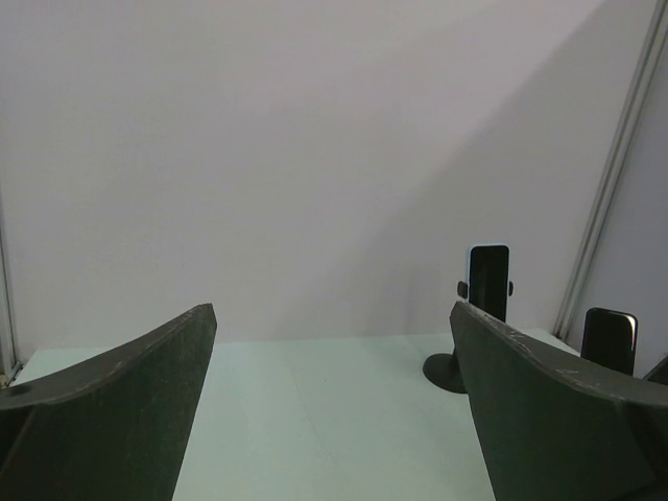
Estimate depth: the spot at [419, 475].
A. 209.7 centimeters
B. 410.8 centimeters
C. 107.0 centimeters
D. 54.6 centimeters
D
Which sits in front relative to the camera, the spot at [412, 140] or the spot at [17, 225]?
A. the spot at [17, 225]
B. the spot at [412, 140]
A
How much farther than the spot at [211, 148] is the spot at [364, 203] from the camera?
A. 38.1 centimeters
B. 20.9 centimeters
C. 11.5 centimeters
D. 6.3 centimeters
C
